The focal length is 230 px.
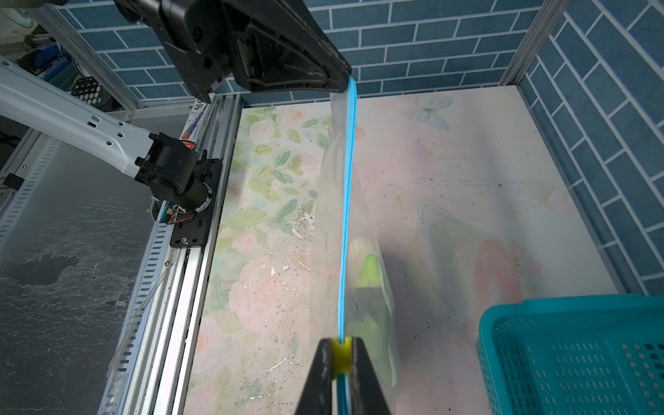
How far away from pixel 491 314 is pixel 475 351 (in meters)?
0.115

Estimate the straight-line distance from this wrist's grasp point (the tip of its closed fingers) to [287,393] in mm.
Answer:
340

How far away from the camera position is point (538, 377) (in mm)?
343

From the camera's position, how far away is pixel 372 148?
537 millimetres

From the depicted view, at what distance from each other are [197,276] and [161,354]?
4.95 inches

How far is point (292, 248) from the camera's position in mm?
452

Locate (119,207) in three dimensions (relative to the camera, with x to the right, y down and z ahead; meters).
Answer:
(-0.483, -0.020, 0.515)

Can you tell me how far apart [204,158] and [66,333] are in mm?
380

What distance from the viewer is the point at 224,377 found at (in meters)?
0.372

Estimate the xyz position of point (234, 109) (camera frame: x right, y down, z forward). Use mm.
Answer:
(-271, -266, 614)

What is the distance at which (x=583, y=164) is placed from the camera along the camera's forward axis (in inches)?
18.27

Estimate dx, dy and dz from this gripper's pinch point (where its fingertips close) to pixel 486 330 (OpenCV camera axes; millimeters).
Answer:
(180, 77, 187)

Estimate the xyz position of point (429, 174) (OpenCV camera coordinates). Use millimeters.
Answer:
(195, -85, 500)

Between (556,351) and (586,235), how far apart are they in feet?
0.692

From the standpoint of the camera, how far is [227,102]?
0.625 meters

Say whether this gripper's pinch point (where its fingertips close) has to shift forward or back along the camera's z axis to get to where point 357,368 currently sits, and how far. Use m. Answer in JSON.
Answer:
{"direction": "back", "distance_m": 0.018}

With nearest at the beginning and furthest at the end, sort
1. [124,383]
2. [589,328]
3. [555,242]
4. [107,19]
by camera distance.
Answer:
[589,328]
[124,383]
[555,242]
[107,19]

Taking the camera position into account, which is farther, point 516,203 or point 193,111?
point 193,111

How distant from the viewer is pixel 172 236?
1.537ft

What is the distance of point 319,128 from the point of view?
57.1cm

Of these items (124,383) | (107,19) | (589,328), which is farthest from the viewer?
(107,19)

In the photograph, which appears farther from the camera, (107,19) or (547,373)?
(107,19)

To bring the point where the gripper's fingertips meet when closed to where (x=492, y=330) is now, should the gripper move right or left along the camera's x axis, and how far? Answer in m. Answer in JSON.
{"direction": "right", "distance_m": 0.221}

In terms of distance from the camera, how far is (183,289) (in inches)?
17.01

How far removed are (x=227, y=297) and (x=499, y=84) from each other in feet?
2.724

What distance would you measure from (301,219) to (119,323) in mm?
364

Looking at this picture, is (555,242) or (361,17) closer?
(555,242)
